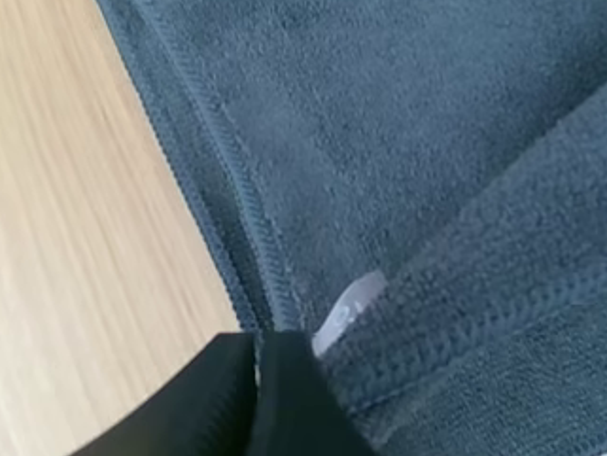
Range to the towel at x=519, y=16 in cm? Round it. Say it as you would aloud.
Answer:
twenty centimetres
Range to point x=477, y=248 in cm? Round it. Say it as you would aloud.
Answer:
sixteen centimetres
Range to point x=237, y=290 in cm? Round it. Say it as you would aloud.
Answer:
twenty-two centimetres
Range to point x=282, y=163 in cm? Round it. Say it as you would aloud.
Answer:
twenty-two centimetres
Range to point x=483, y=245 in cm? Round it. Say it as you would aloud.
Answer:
sixteen centimetres
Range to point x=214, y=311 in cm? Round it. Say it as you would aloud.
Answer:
twenty-two centimetres
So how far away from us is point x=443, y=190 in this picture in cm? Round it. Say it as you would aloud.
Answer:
twenty-one centimetres
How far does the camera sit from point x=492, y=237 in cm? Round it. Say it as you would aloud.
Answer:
sixteen centimetres
